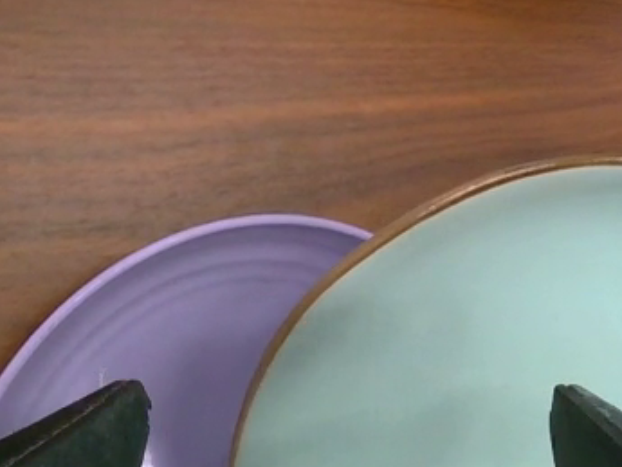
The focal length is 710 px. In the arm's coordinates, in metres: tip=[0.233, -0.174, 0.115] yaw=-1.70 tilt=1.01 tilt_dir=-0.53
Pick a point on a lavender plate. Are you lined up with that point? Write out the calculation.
Lavender plate: at (181, 318)
Going straight down, the gripper lands at: (279, 386)
Error right in the image ≈ -0.007 m
Error up in the image ≈ 0.017 m
Image right, in the arm's axes = (cos(yaw), sin(yaw)) = (cos(-1.70), sin(-1.70)) = (-0.129, -0.992)
Image up, in the arm's axes = (-sin(yaw), cos(yaw)) = (0.992, -0.129)
Move = error right × image right + error up × image up = -0.007 × (-0.129, -0.992) + 0.017 × (0.992, -0.129) = (0.018, 0.005) m
Target = tip + move = (0.233, -0.174) + (0.018, 0.005) = (0.251, -0.169) m
Length of the move = √(0.018² + 0.005²) = 0.019 m
Lined up (within 0.02 m)? 0.019 < 0.02, so yes
